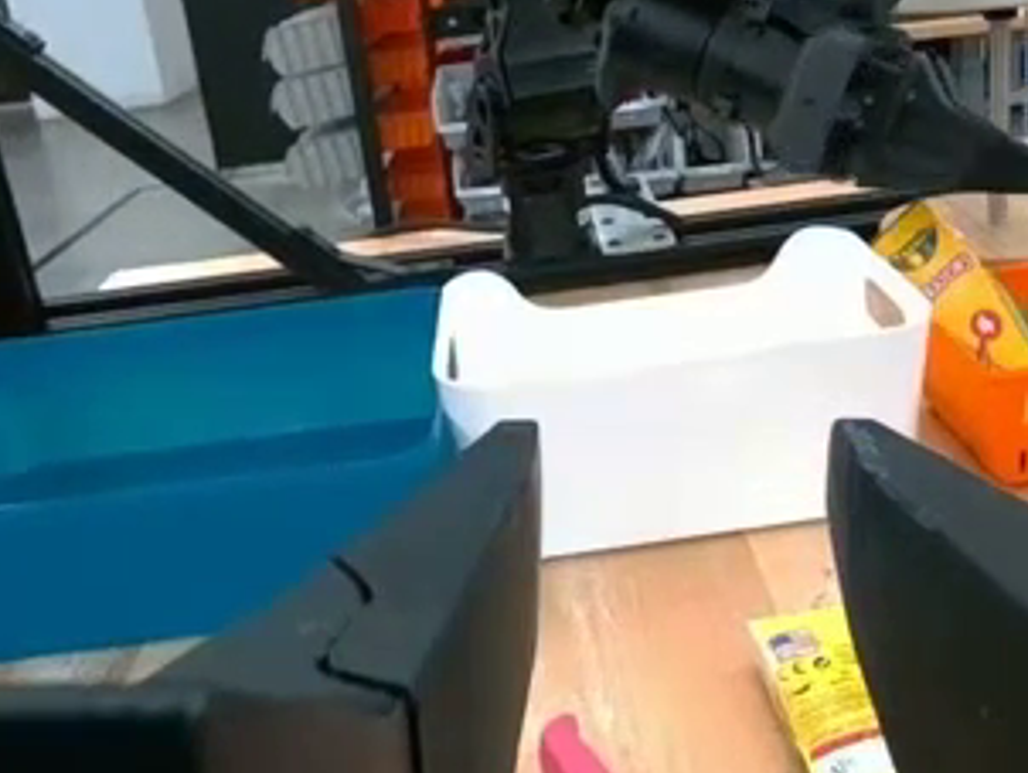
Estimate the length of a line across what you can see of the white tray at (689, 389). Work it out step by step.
Actual span ≈ 17.8 cm
Edge pixels: (454, 422), (923, 361)
Span in the image = √((923 − 454)² + (422 − 361)²) = 473 px
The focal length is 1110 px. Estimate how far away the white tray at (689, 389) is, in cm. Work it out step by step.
Distance from the camera = focal length × actual span ÷ span in the image = 1110 × 17.8 ÷ 473 = 41.8 cm
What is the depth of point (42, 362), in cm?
54.8
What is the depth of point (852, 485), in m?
0.099
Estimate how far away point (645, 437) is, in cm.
41.8
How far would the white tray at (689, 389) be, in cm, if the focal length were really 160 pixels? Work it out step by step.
Distance from the camera = focal length × actual span ÷ span in the image = 160 × 17.8 ÷ 473 = 6.0 cm
